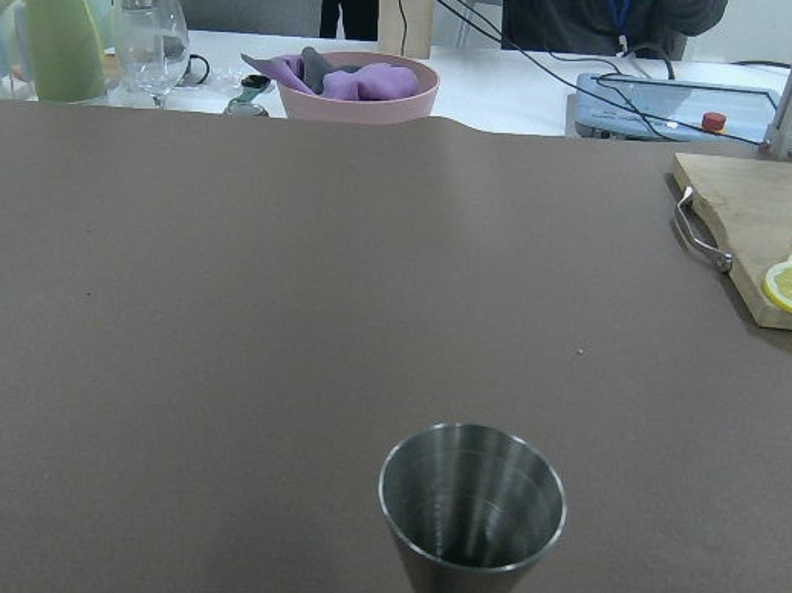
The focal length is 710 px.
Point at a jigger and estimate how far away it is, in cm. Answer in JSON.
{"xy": [473, 500], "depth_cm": 20.5}
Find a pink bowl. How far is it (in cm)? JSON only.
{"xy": [301, 104], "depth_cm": 78.8}
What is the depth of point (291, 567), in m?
0.289
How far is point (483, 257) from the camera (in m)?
0.500
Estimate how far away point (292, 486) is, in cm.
32.4
